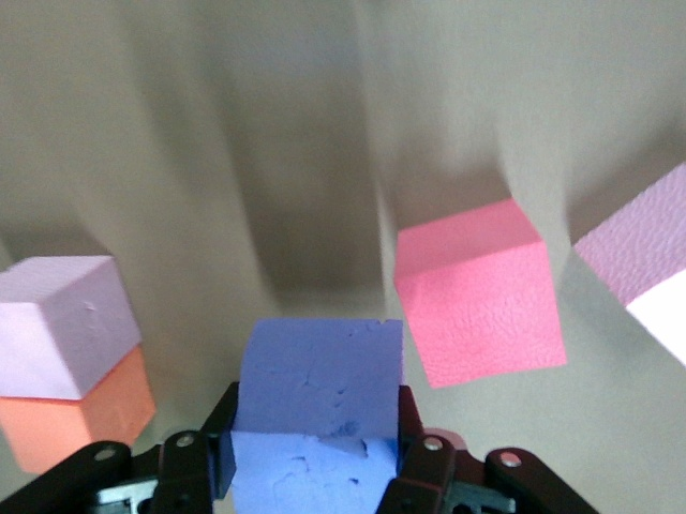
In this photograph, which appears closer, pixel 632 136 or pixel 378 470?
pixel 378 470

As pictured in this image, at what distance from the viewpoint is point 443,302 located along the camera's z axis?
0.560ft

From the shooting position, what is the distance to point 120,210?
0.24 meters

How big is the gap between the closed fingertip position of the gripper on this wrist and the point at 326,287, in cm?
9.2

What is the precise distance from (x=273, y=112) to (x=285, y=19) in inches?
1.63

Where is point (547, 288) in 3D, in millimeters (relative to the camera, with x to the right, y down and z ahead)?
(79, 11, 162)

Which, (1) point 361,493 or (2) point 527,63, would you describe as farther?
(2) point 527,63

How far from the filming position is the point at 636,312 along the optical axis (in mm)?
160

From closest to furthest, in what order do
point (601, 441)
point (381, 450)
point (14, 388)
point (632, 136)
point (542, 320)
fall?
point (381, 450)
point (542, 320)
point (632, 136)
point (14, 388)
point (601, 441)

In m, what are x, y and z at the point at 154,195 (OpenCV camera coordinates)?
(-0.108, -0.037, 0.233)

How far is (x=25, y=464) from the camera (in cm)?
25.9

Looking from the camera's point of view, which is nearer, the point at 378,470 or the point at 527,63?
the point at 378,470

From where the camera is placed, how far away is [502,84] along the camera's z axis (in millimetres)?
187

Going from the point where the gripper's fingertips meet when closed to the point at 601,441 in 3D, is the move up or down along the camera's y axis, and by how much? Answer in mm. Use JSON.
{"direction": "down", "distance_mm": 53}

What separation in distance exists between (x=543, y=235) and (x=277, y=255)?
0.14m

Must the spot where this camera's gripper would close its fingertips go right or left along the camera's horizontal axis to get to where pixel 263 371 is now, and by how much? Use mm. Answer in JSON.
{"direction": "left", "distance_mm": 19}

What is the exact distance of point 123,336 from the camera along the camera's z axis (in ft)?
0.87

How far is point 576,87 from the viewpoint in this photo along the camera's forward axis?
0.602 ft

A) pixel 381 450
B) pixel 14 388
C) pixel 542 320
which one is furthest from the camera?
pixel 14 388

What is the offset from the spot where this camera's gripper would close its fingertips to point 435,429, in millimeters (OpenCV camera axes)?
(69, 49, 109)

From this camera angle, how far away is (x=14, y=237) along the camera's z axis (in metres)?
0.26

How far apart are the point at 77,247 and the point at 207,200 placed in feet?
0.32

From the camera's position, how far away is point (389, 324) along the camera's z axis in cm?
16.3

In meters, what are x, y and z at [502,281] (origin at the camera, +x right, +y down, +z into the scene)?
(0.062, 0.008, 0.164)

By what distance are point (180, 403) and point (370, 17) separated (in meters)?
0.27

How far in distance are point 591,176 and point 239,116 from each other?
175mm

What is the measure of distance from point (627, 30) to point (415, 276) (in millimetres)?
136
